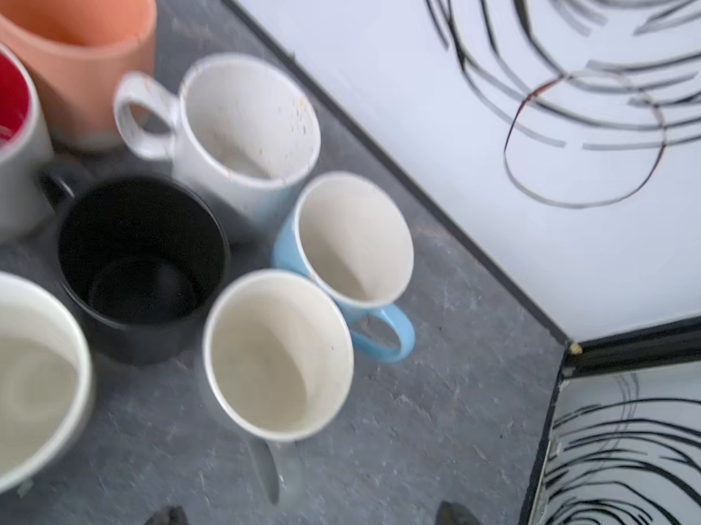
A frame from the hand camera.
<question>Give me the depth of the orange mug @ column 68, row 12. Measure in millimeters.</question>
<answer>258 mm.</answer>
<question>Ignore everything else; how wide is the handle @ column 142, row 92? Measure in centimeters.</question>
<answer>3.9 cm.</answer>
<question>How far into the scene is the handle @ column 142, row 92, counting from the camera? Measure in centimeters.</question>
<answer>22.5 cm.</answer>
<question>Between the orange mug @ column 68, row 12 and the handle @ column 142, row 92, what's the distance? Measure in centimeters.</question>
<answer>9.7 cm.</answer>
